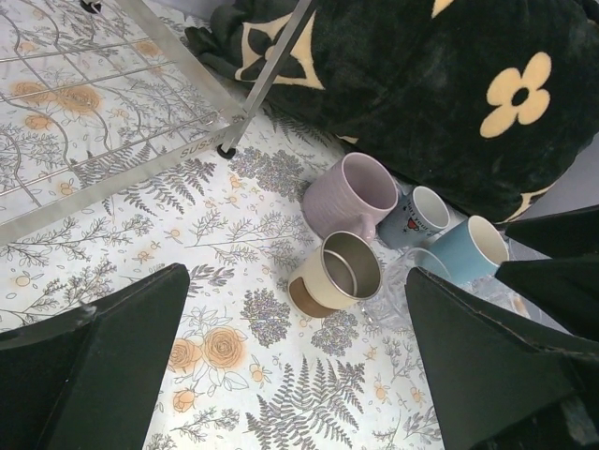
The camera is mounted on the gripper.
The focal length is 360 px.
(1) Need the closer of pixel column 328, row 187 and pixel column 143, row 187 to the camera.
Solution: Pixel column 143, row 187
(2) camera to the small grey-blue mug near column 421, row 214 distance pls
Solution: 480 mm
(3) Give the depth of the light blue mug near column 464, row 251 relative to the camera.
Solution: 496 mm
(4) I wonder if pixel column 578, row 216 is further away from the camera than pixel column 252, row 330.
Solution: No
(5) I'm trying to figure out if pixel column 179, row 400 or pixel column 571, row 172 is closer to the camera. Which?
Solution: Pixel column 179, row 400
